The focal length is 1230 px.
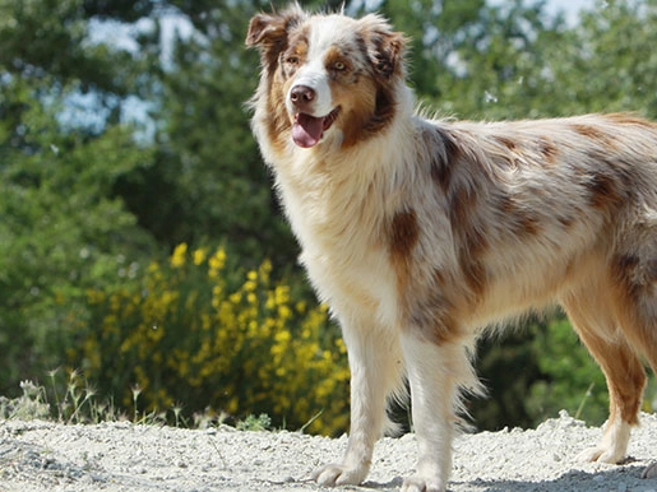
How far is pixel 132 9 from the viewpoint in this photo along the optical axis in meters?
28.0

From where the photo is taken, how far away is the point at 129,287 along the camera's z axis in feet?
55.0

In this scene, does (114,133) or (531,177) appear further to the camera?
(114,133)

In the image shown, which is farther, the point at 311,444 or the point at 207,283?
the point at 207,283

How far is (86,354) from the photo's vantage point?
45.3 feet

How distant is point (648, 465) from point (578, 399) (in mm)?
13997

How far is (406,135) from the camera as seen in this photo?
19.7ft

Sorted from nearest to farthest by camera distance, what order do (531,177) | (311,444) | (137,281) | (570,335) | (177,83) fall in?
(531,177) → (311,444) → (137,281) → (570,335) → (177,83)

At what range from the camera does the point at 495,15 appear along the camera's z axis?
2943 centimetres

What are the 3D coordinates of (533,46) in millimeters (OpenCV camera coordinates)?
(4281, -4164, 25512)

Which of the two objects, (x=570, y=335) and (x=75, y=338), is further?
(x=570, y=335)

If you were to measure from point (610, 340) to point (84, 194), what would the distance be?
16378 millimetres

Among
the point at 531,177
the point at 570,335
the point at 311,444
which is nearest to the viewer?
the point at 531,177

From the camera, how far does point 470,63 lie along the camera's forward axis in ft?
75.6

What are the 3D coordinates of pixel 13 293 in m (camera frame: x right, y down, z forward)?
(-4.69, 0.71, 18.52)

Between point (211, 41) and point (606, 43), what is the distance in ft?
33.9

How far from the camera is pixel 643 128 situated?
269 inches

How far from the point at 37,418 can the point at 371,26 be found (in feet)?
11.3

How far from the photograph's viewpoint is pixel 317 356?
593 inches

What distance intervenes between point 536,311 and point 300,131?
1.95 m

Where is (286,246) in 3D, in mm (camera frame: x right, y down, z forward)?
(-852, 13, 24988)

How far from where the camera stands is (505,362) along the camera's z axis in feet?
78.1

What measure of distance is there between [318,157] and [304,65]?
0.46 m
